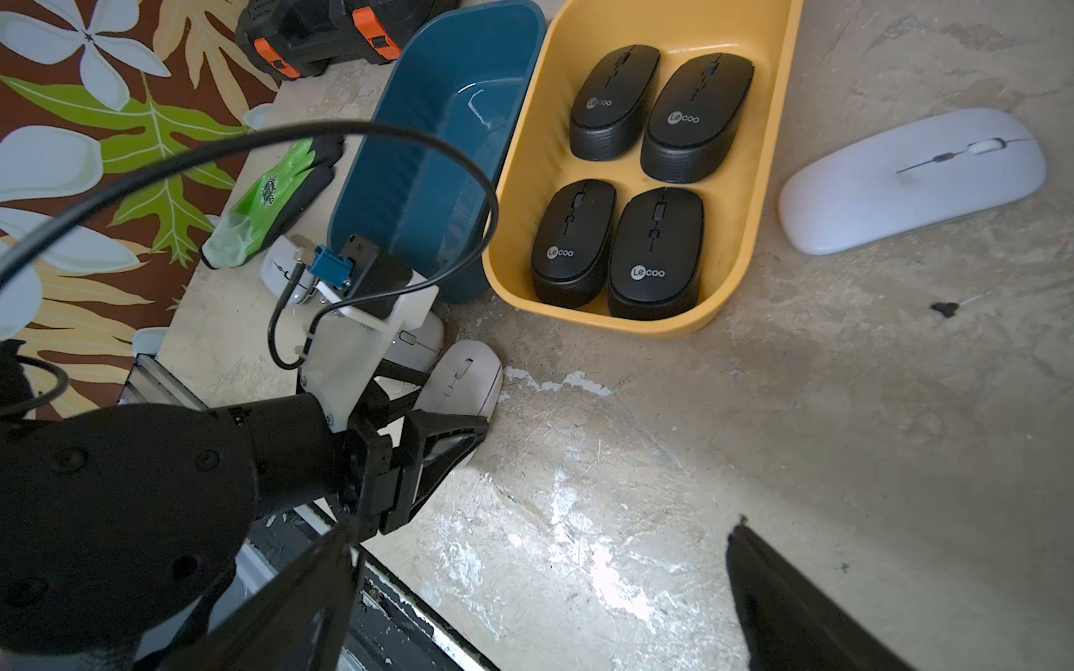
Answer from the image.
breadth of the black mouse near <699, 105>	5.7 cm
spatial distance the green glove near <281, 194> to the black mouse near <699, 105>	49.5 cm
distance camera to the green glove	48.6 cm
